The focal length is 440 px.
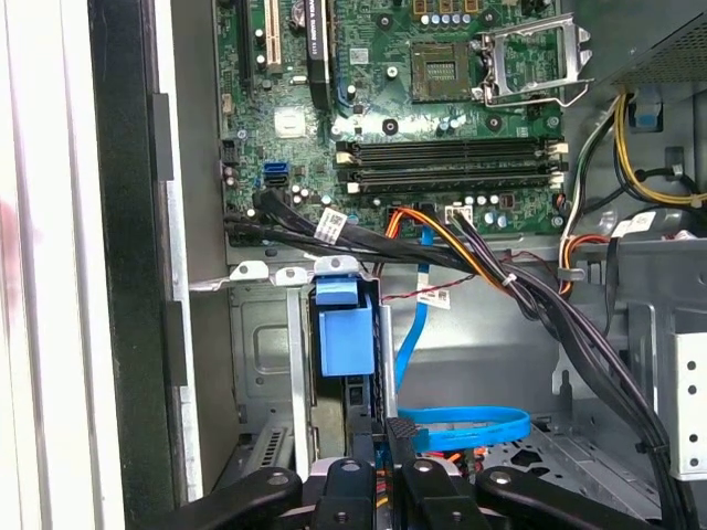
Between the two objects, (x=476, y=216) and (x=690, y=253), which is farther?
(x=476, y=216)

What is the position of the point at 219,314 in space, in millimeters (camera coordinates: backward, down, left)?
(-292, 29, 87)

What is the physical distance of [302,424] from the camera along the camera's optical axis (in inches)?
6.97

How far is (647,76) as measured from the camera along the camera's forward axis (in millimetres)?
273

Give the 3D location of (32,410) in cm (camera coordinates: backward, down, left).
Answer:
(-32.8, 10.6, 24.1)

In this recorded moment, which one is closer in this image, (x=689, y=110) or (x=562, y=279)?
(x=562, y=279)

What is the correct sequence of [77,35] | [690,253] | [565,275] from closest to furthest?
[77,35] → [690,253] → [565,275]

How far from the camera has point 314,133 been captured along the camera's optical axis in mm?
309

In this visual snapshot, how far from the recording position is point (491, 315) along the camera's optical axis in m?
0.33

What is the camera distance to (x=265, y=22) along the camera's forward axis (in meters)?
0.29

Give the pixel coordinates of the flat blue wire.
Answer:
(463, 424)

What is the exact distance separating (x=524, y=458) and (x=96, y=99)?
12.05 inches

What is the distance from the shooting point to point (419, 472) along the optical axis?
11.2cm

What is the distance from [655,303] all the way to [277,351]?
240mm

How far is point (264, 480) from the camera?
0.345 feet

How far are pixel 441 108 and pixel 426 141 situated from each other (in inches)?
1.09

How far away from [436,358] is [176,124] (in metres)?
0.25

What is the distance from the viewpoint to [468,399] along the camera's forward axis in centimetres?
33.4
